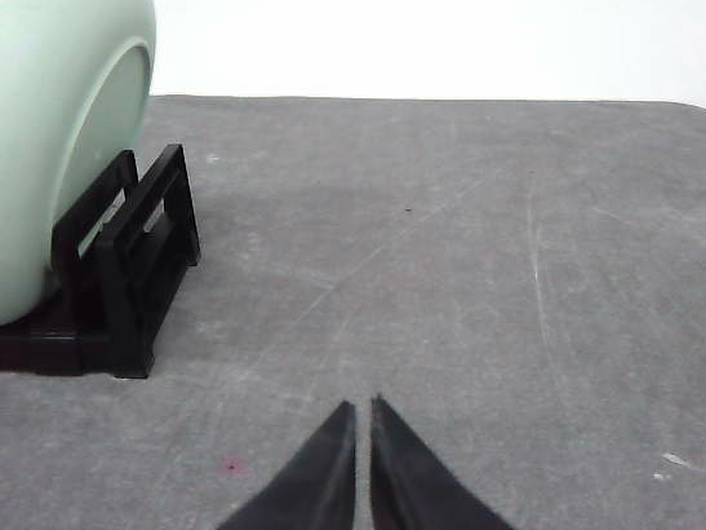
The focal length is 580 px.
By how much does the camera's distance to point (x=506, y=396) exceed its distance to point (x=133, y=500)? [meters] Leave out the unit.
0.051
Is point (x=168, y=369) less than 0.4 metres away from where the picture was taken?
yes
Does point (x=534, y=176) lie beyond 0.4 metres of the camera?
yes
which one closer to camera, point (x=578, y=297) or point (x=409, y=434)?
point (x=409, y=434)
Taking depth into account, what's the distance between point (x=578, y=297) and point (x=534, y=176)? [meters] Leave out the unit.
0.184
